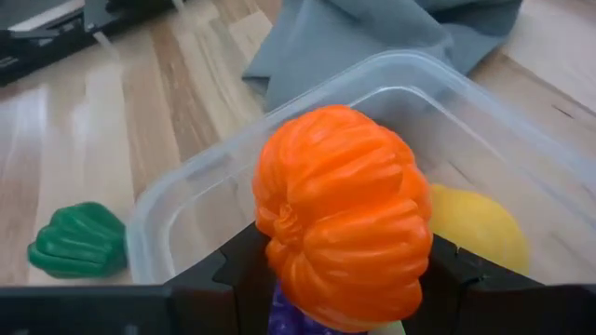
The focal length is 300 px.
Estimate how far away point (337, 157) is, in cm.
7.0
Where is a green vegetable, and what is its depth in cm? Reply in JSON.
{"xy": [75, 250], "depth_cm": 18.1}
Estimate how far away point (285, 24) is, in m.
0.268
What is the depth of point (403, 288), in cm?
6.5
